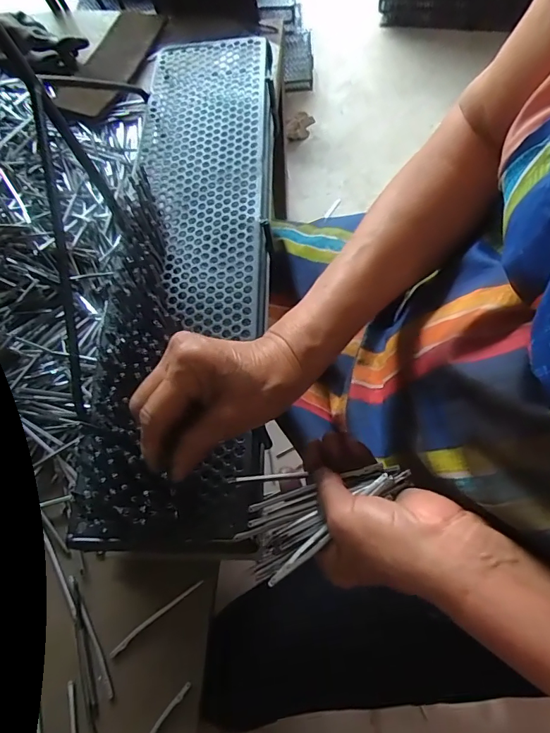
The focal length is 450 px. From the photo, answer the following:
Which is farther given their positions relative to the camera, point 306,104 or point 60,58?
point 306,104

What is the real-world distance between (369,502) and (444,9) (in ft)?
5.466

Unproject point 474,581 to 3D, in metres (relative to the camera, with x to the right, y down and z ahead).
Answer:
(0.106, 0.115, 0.241)

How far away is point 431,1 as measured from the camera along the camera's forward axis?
1.371m

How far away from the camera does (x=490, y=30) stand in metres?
1.347

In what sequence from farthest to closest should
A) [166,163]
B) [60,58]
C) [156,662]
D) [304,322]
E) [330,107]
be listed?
[330,107] > [60,58] > [166,163] > [156,662] > [304,322]

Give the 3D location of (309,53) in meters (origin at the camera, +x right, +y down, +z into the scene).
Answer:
(0.094, -0.858, 1.238)

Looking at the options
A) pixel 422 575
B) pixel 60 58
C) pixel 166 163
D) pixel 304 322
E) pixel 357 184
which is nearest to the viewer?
pixel 422 575

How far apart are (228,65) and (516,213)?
49.3 centimetres

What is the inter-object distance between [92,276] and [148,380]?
0.293 m

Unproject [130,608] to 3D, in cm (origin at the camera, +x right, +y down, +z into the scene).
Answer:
(-13.0, 21.9, 40.9)

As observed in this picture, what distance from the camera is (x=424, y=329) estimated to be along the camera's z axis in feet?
1.022

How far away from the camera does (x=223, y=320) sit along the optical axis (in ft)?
1.377

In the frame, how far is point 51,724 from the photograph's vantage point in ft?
1.243

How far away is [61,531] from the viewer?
443 mm

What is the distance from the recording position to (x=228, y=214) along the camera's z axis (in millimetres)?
471

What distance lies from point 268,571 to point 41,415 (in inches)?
12.08

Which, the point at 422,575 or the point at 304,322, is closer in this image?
the point at 422,575

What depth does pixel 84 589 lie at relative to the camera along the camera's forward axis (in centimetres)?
41.6

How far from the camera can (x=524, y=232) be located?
21.0 cm

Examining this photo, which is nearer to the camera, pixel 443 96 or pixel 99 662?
pixel 99 662

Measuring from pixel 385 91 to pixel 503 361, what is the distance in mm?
1404

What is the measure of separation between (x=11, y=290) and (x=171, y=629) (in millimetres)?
395
